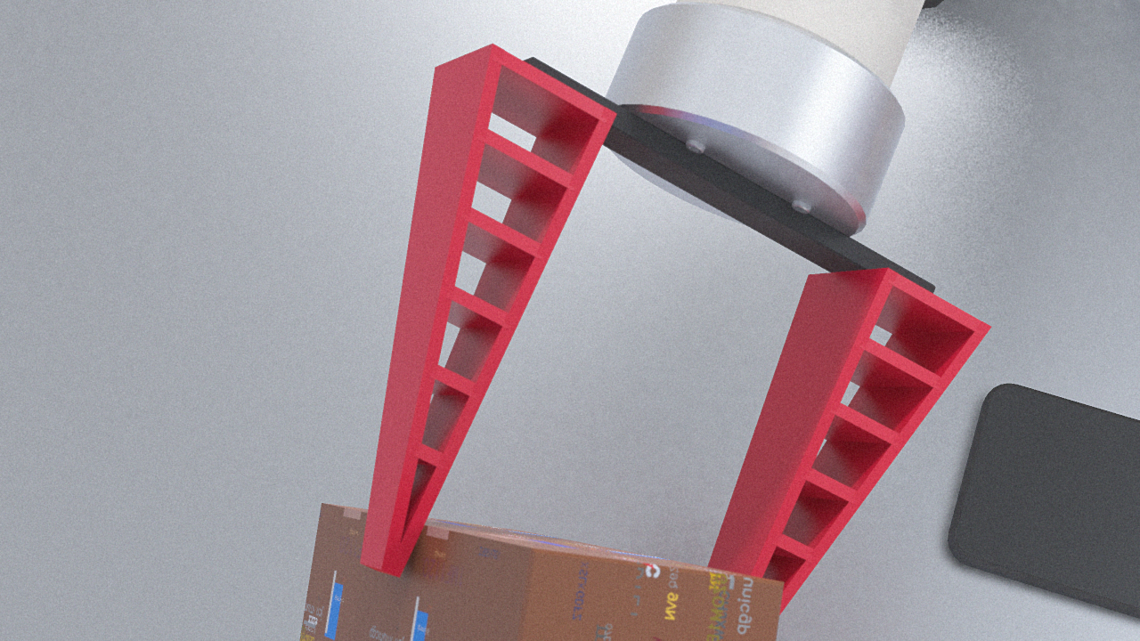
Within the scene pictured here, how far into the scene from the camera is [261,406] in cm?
73.6

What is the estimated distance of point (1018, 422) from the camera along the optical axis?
0.72 m

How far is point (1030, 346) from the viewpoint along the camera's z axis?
29.09 inches

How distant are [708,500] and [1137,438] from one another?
0.525 feet

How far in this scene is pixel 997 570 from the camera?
0.70 m

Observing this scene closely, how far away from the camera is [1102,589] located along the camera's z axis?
700 mm

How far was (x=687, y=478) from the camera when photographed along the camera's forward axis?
724 millimetres

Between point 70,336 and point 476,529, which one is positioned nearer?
point 476,529

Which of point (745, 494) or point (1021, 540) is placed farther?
point (1021, 540)

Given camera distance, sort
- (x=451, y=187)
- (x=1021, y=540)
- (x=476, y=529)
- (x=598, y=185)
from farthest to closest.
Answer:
(x=598, y=185) > (x=1021, y=540) > (x=476, y=529) > (x=451, y=187)

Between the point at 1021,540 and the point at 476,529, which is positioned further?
the point at 1021,540

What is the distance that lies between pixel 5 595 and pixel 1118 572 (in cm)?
40.6

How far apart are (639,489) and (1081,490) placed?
162mm

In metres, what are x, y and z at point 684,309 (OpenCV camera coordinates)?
(0.044, -0.004, 0.746)

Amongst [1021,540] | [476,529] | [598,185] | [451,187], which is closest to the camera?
[451,187]

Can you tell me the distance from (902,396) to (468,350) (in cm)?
12.2

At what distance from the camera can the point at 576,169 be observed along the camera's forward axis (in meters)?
0.47

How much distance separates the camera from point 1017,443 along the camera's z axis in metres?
0.72

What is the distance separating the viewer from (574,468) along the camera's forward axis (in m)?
0.73

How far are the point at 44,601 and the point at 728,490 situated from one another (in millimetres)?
255

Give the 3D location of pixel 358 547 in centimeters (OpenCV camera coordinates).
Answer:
(-5.5, 5.9, 50.3)

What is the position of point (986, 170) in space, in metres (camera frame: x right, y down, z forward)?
(0.163, -0.059, 0.762)

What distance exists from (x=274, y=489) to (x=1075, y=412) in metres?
0.30
